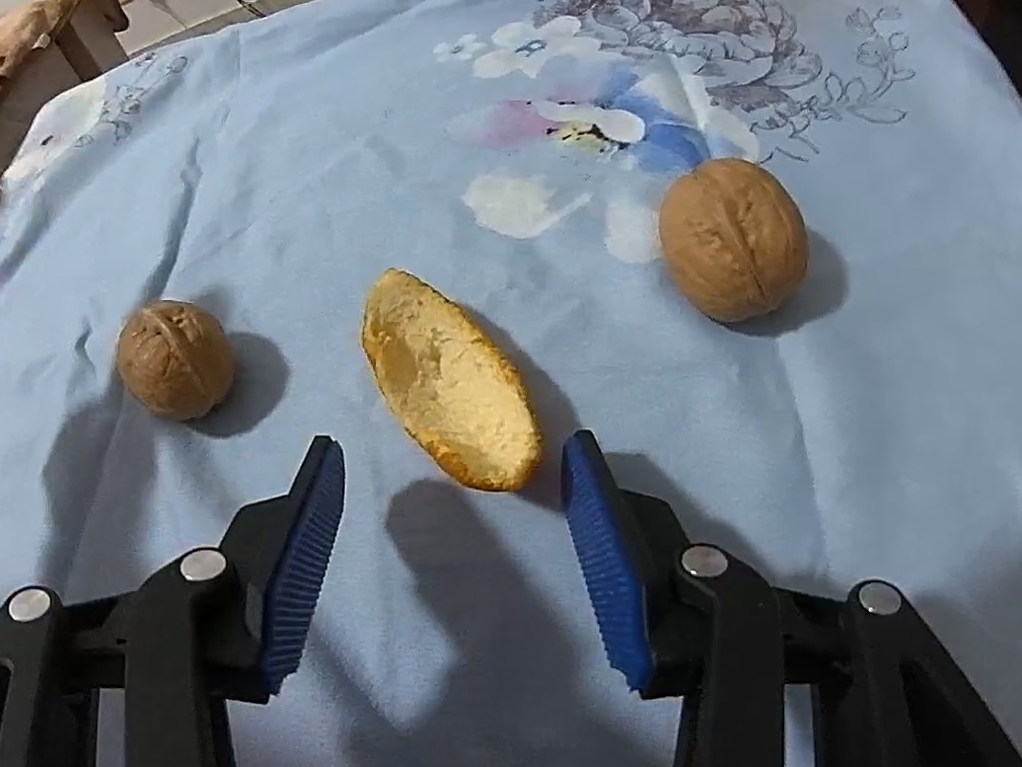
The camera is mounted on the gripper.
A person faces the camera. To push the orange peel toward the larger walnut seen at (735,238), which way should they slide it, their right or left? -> left
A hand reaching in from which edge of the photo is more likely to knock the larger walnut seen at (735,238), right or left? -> right
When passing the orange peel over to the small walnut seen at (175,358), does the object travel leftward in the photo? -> yes
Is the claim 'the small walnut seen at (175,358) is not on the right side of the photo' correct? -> yes
